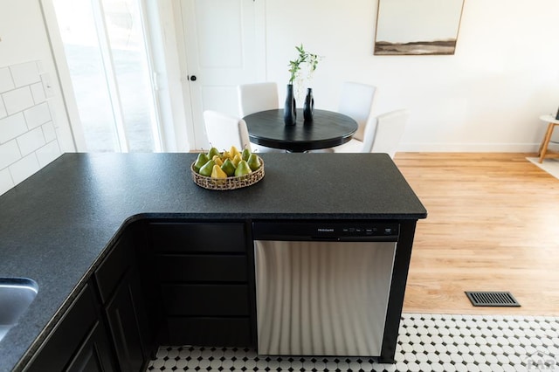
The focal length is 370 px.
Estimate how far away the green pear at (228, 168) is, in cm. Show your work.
Edges: (223, 161), (234, 176)
Actual span ≈ 8.0 cm
Span in pixels = √((234 − 223)² + (176 − 161)²) = 19 px
Distance = focal length × actual span / span in pixels = 370 × 8.0 / 19 = 155.8 cm
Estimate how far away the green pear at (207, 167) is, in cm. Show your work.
Edges: (210, 159), (205, 176)
Actual span ≈ 7.8 cm
Span in pixels = √((210 − 205)² + (176 − 159)²) = 18 px
Distance = focal length × actual span / span in pixels = 370 × 7.8 / 18 = 160.3 cm
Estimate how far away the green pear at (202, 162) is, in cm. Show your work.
Edges: (206, 153), (193, 168)
Actual span ≈ 9.3 cm
Span in pixels = √((206 − 193)² + (168 − 153)²) = 20 px
Distance = focal length × actual span / span in pixels = 370 × 9.3 / 20 = 172.1 cm
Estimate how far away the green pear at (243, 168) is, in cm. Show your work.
Edges: (234, 172), (252, 172)
Actual span ≈ 7.8 cm
Span in pixels = 252 − 234 = 18 px
Distance = focal length × actual span / span in pixels = 370 × 7.8 / 18 = 160.3 cm
